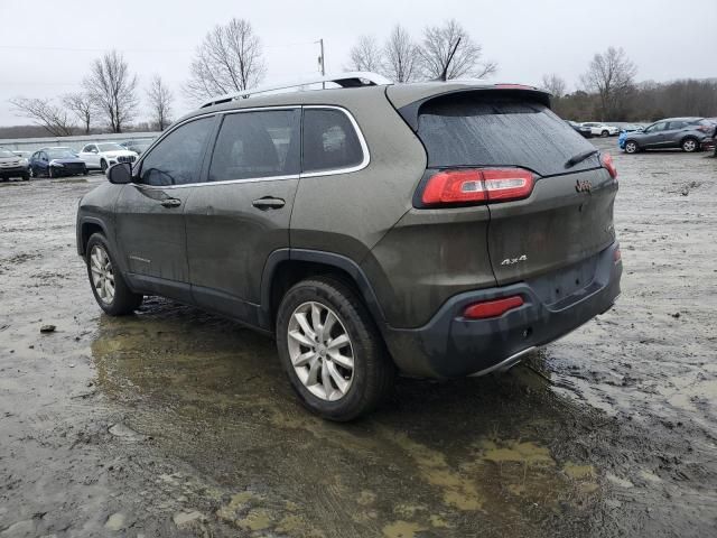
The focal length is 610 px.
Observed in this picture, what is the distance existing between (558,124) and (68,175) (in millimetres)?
30969

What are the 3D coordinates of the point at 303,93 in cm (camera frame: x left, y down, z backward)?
(33, -103, -358)

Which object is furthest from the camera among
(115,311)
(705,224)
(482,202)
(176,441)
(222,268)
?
(705,224)

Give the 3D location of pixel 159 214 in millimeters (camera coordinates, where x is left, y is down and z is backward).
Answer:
(1438, -393, -4406)

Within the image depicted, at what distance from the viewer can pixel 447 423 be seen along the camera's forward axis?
334 centimetres

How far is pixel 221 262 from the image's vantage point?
152 inches

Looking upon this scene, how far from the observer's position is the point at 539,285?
296cm

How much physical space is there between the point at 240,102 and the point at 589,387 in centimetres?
287

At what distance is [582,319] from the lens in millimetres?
3217

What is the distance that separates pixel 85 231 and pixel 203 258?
86.9 inches

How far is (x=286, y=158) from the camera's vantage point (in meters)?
3.51

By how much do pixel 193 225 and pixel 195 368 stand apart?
991 millimetres

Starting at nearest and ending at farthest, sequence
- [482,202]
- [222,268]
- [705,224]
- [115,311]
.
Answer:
1. [482,202]
2. [222,268]
3. [115,311]
4. [705,224]

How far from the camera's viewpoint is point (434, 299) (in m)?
2.78

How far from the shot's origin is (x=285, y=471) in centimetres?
291

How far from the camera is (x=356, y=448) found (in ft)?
10.2

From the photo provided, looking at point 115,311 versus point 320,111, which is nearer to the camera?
point 320,111

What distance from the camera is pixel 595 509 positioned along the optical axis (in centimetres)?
254

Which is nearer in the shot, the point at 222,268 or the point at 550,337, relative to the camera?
the point at 550,337

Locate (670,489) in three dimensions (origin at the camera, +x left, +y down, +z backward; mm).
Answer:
(-1364, 962, -2664)

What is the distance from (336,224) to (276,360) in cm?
160

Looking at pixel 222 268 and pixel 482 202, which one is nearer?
pixel 482 202

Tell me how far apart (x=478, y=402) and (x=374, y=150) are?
1597mm
